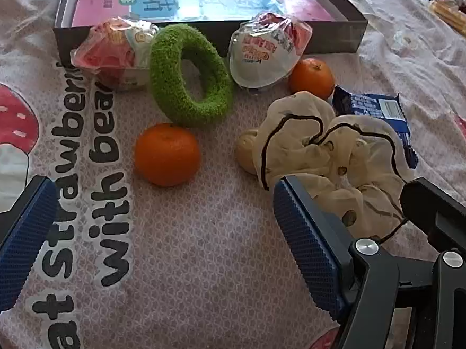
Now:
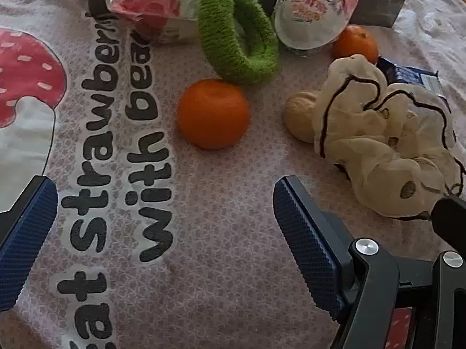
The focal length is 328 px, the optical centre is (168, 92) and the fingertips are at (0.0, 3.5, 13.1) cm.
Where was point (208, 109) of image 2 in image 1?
[160, 152]
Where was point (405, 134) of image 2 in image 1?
[355, 162]
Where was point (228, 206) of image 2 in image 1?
[179, 237]
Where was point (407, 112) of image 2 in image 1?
[356, 141]
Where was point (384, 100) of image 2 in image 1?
[326, 134]
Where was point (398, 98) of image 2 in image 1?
[341, 131]
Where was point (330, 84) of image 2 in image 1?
[266, 125]
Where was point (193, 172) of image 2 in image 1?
[148, 208]
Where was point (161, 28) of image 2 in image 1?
[120, 77]
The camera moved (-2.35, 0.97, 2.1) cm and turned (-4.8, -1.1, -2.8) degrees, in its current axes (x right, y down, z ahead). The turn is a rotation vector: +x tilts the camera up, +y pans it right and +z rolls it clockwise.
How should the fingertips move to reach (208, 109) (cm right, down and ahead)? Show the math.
Same point in image 1: (160, 152)
Lens distortion: small
With the camera's turn undone = (160, 152) rotated by (4.8, 1.1, 2.8) degrees = (164, 124)
Shift in x = 164 - 208 = -44 px
Pixels from centre = 164 - 168 = -4 px
Depth = (focal length * move right - pixels from centre * move ahead) / shift = (328 * (-2.35) - (-4) * 2.1) / (-44) = (-770.8 - (-8.4)) / (-44) = -762.4 / (-44) = 17.3 cm
Right of the camera = (x - centre x) * depth / focal length = (208 - 168) * 17.3 / 328 = 2.1 cm
Down from the camera = (y - centre y) * depth / focal length = (109 - 92) * 17.3 / 328 = 0.9 cm
Offset = (right, down, depth) - fingertips = (2.1, 0.9, 17.3) - (0.0, 3.5, 13.1) = (2.1, -2.6, 4.2) cm
Would the fingertips close on that exact spot? no
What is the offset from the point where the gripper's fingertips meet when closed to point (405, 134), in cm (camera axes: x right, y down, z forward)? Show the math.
Same point in image 1: (355, 162)
Lens distortion: too large to triangulate
Estimated depth ~ 15.0 cm
Right of the camera ~ 13.5 cm
Down from the camera ~ 2.4 cm
Offset = (right, down, depth) - fingertips = (13.5, 2.4, 15.0) - (0.0, 3.5, 13.1) = (13.5, -1.1, 1.9) cm
Would the fingertips close on that exact spot? no
